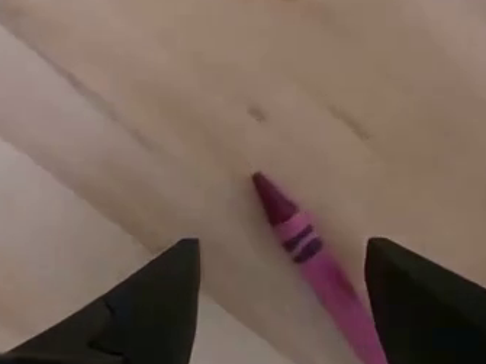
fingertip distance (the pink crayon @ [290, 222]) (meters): 0.01
